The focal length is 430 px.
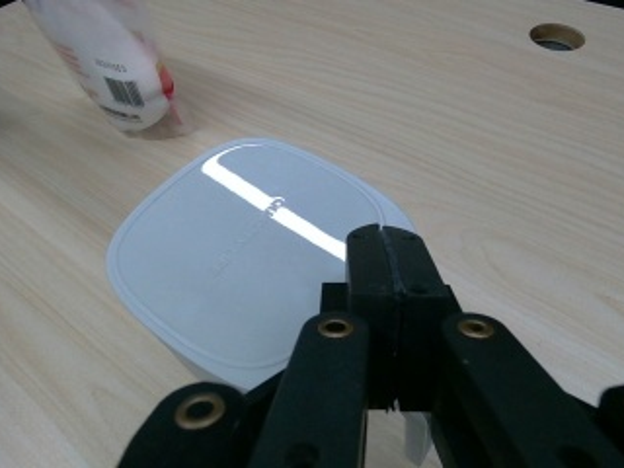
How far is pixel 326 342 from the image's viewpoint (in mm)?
68

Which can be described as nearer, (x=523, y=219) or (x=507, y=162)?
(x=523, y=219)

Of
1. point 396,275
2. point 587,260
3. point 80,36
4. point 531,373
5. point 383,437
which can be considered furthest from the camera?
point 80,36

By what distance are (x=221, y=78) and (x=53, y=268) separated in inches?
8.20

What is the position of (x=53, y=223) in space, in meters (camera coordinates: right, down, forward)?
(-0.174, -0.007, 0.299)

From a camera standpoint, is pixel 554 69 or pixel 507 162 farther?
pixel 554 69

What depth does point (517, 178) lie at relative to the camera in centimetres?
28.1

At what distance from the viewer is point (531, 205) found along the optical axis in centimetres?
26.6

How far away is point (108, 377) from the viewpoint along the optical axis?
0.23 meters

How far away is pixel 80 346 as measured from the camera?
0.795 feet

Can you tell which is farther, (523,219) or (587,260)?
(523,219)

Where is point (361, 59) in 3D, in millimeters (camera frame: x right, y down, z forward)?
(46, -159, 382)

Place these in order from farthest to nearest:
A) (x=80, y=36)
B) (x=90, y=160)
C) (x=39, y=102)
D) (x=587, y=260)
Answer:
(x=39, y=102)
(x=90, y=160)
(x=80, y=36)
(x=587, y=260)

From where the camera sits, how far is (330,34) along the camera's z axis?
41.3cm

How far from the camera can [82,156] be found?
1.109ft

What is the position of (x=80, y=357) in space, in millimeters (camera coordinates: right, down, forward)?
(-124, 67, 238)

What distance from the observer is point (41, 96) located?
39.4 centimetres

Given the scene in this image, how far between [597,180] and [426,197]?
0.389 feet

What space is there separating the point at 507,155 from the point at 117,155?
29.2 cm

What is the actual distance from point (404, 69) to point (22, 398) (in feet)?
1.16

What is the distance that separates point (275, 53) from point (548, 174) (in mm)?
264

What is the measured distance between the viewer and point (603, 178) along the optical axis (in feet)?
0.90

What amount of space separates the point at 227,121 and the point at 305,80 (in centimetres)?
7.9
